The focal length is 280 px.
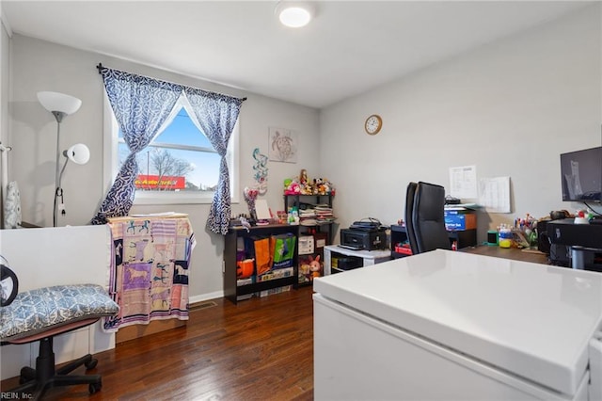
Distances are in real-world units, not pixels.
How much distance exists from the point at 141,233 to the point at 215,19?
1750 mm

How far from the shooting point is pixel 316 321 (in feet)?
2.50

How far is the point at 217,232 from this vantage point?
318cm

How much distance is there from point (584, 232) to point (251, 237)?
2.74 metres

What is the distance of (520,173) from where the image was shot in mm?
2289

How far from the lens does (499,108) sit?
241 cm

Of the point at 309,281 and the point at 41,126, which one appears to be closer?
the point at 41,126

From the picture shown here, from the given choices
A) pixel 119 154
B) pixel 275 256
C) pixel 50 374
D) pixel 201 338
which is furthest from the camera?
pixel 275 256

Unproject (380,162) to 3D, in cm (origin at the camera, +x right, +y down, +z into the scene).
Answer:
(95, -46, 340)

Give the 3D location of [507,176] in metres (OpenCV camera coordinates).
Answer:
(1.72, -0.20, 2.36)

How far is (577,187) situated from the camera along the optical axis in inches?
71.5

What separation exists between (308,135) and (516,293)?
3.65m

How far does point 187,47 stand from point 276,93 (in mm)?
1286

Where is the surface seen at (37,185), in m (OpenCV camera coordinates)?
(-2.18, -0.12, 2.34)

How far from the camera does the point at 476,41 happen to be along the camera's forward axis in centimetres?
245

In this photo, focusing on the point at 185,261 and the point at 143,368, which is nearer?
the point at 143,368

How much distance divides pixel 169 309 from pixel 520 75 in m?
3.52

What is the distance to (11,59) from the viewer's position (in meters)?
2.23

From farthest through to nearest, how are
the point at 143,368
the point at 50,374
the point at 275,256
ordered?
the point at 275,256, the point at 143,368, the point at 50,374

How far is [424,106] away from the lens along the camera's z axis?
9.68ft

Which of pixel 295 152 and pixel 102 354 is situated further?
pixel 295 152

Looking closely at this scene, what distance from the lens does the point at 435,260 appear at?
1.05m

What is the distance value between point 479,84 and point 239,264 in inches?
115
